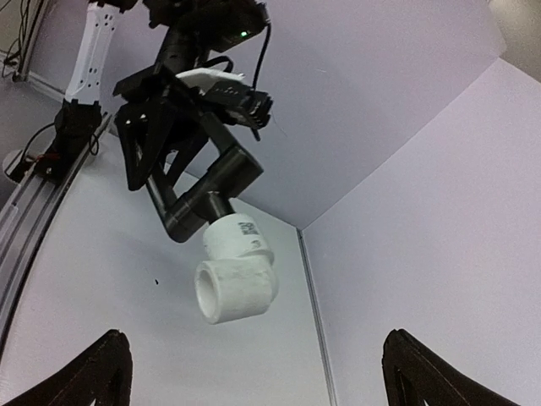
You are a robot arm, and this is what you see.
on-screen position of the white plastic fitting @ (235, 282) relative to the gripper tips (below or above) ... Above
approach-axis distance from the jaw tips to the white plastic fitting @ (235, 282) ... 4.9 centimetres
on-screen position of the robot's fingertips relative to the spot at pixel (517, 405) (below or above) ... Above
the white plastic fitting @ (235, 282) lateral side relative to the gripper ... Left
